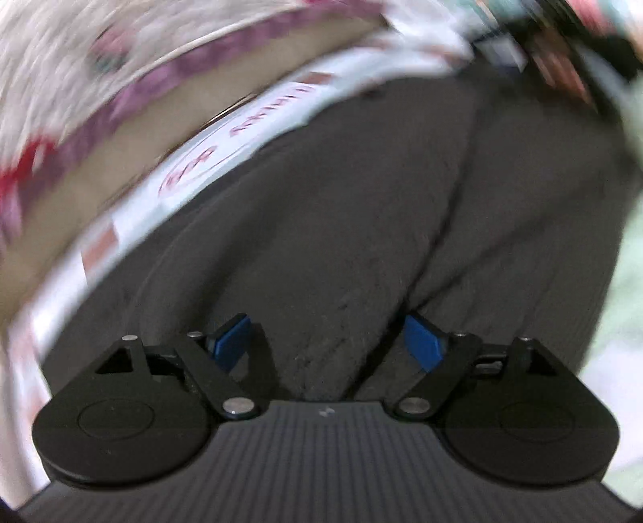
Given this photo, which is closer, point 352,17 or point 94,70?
point 94,70

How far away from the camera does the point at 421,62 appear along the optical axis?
0.41 m

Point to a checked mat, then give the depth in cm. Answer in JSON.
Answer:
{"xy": [133, 217], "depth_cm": 32.6}

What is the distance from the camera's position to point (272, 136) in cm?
34.6

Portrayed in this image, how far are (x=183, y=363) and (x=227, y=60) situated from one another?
18.74 inches

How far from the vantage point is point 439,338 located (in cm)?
9.9

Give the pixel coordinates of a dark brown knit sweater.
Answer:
(342, 209)

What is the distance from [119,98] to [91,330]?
0.31m

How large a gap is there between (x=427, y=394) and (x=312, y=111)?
14.46 inches

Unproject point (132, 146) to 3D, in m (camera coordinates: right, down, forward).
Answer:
(-0.287, -0.153, 0.366)

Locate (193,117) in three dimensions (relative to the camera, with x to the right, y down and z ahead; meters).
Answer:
(-0.208, -0.209, 0.416)

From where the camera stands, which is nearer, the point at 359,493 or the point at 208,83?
the point at 359,493

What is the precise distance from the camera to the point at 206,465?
1.67 inches

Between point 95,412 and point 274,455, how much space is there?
0.146ft

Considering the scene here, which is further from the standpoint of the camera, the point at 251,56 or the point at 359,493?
the point at 251,56

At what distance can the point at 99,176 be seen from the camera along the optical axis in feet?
1.14

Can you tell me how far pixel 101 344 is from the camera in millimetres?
200

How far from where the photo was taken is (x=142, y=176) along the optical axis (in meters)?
0.39

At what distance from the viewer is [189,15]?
0.31 meters
